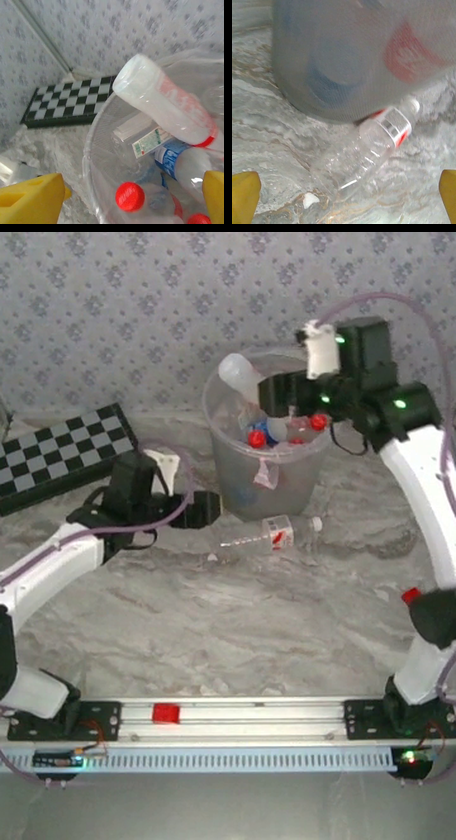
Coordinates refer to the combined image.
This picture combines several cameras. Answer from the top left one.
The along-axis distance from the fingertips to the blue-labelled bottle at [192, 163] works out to 0.112 meters.
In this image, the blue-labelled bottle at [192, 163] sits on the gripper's right.
